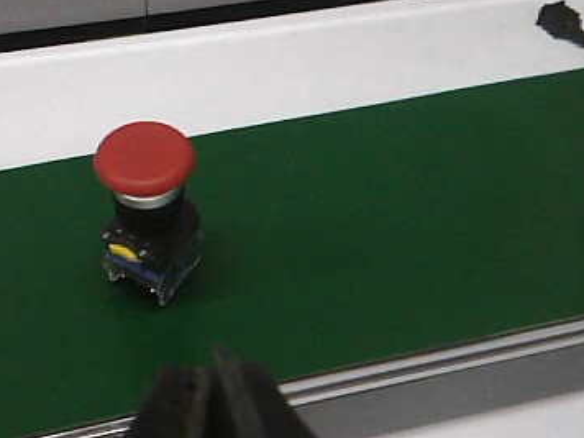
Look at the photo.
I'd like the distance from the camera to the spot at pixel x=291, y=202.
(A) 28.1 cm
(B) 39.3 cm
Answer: B
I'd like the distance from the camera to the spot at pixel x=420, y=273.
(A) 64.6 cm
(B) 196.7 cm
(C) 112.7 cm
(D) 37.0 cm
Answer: D
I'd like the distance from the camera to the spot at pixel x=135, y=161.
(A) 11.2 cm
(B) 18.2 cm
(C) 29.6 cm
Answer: C
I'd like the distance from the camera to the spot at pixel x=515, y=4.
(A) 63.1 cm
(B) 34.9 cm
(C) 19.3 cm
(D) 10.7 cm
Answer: A
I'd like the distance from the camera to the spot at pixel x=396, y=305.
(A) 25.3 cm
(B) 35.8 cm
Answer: B
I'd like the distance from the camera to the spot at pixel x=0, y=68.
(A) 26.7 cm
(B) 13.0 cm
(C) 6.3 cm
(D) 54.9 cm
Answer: D
